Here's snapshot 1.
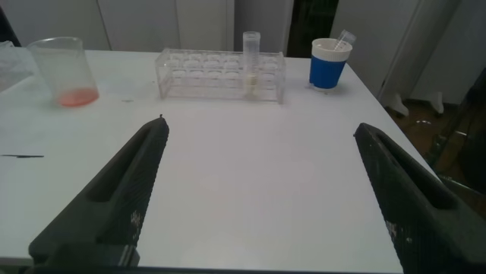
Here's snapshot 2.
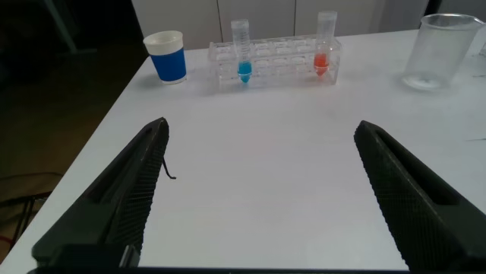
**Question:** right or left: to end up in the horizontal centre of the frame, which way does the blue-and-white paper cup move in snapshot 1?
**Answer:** left

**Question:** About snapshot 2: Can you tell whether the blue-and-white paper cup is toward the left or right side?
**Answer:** left

